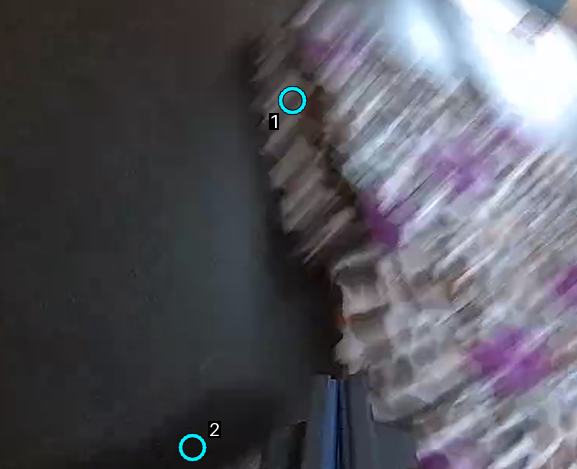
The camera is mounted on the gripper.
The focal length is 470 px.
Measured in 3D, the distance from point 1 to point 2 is 154 mm.
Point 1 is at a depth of 211 mm.
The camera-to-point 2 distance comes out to 120 mm.
